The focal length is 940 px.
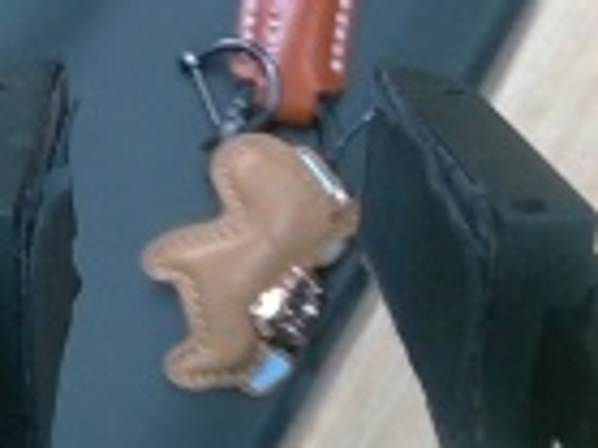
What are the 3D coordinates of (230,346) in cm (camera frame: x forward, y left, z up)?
(20.4, 1.6, -2.6)

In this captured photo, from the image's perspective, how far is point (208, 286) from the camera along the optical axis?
201 mm

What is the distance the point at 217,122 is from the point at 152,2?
3.4 centimetres

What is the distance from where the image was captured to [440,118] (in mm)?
100

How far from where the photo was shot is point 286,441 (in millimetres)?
212

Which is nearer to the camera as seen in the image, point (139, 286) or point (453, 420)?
point (453, 420)

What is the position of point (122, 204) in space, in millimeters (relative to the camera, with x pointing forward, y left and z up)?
(214, 41, 5)

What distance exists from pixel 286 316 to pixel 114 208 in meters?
0.047

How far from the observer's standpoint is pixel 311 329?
20.5 cm

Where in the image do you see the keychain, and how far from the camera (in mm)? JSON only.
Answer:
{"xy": [260, 256], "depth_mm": 201}

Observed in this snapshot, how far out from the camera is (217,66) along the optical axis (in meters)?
0.219

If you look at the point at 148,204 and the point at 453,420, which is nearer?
the point at 453,420

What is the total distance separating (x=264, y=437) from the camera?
21.1cm

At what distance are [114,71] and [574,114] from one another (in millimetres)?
107

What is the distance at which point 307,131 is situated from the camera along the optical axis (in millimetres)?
217

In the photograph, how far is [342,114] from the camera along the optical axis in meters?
0.218

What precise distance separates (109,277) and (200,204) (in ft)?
0.088
